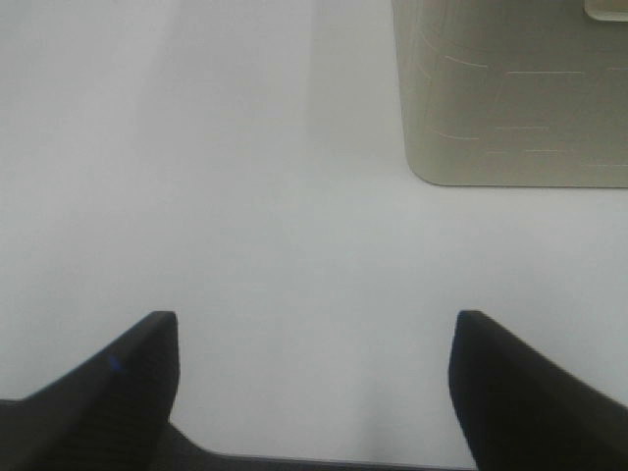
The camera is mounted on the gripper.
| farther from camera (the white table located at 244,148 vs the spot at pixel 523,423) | the white table located at 244,148 |
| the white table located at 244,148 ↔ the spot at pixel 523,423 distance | 15 inches |
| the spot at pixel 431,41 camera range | 12 inches |
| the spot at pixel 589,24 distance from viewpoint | 11 inches |
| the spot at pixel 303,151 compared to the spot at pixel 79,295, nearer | the spot at pixel 79,295 |
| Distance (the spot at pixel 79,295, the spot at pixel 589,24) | 14 inches |
